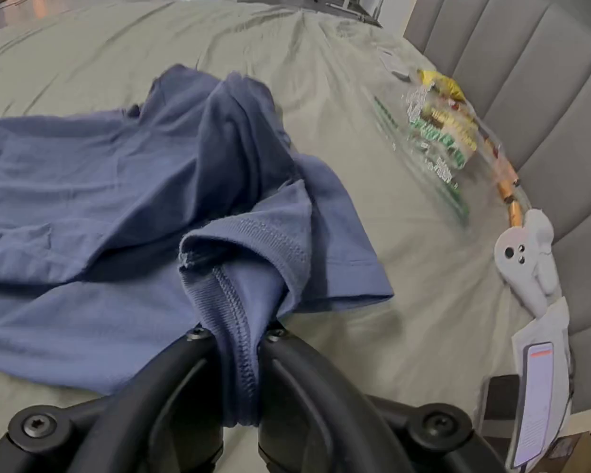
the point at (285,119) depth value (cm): 31.8
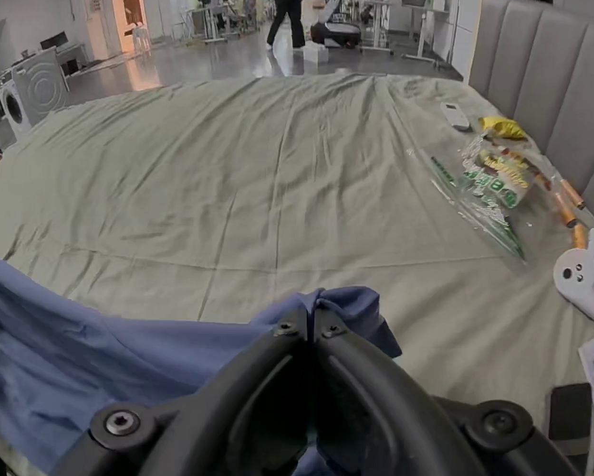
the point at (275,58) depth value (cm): 289.5
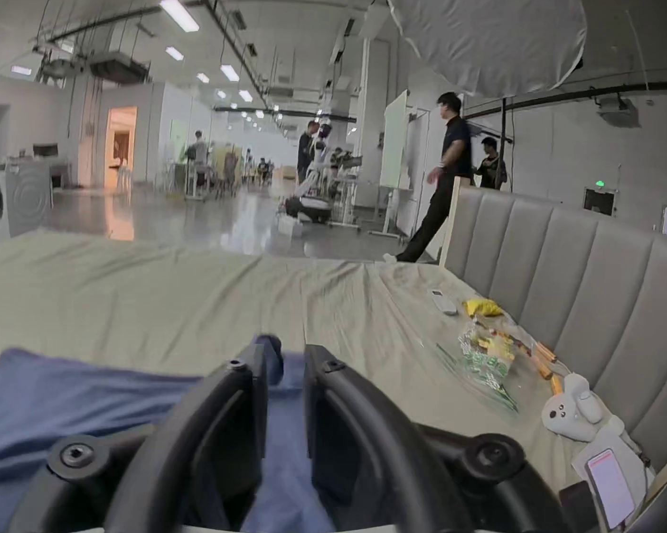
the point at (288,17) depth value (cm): 463.5
